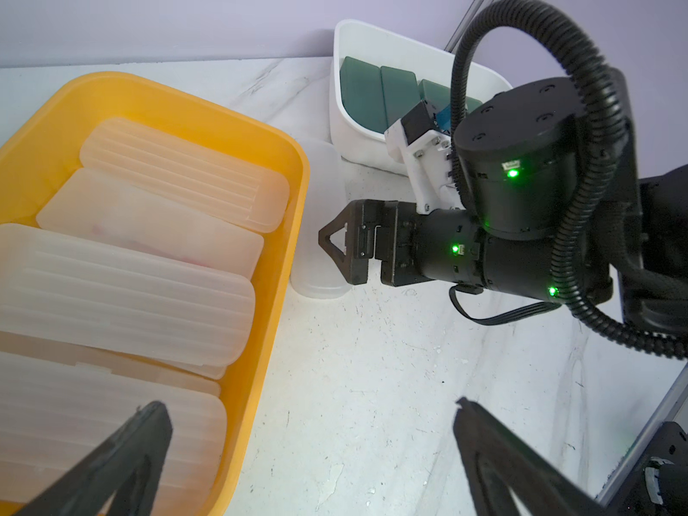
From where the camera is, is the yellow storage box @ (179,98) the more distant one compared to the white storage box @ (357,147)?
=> no
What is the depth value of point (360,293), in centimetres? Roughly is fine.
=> 36 centimetres
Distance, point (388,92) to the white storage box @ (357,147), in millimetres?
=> 158 millimetres
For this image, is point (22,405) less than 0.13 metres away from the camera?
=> no
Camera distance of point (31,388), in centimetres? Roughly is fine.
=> 19 centimetres
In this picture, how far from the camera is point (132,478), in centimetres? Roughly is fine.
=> 7 centimetres
